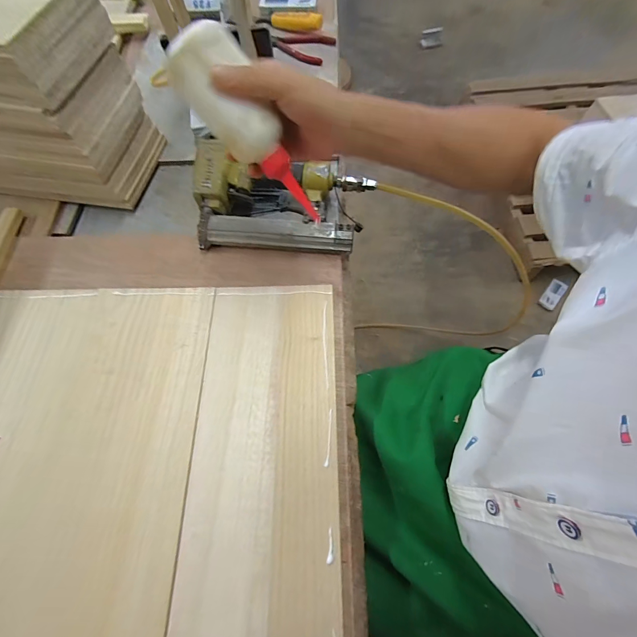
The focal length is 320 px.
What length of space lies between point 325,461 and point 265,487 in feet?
0.212

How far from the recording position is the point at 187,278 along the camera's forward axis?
1.450ft

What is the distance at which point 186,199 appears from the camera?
1.693ft

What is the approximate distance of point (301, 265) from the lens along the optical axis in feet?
1.449

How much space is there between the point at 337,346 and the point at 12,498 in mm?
369

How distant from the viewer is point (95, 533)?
308mm

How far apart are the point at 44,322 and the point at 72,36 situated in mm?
326

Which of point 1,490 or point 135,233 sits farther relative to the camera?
point 135,233

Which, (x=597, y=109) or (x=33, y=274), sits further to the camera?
(x=597, y=109)

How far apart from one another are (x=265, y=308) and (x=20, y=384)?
0.289m

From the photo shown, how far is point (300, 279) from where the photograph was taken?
17.04 inches

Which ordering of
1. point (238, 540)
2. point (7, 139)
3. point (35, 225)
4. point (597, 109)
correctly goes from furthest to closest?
point (597, 109) > point (35, 225) > point (7, 139) > point (238, 540)

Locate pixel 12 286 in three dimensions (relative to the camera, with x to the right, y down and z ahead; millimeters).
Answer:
(-405, -41, 436)

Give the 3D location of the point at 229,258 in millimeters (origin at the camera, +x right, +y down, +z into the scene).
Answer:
(-124, -82, 453)

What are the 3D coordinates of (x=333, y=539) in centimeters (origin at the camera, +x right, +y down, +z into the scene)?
(1.5, 21.1, 29.6)

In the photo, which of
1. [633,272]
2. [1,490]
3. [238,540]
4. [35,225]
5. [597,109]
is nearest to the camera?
[633,272]

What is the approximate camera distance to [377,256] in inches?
50.61

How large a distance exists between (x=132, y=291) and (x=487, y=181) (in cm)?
44.1

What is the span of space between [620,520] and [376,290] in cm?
108.7

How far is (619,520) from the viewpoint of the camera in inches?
6.14

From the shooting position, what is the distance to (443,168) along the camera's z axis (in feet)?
1.100

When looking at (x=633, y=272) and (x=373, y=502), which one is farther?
(x=373, y=502)

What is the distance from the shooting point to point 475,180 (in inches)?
13.50
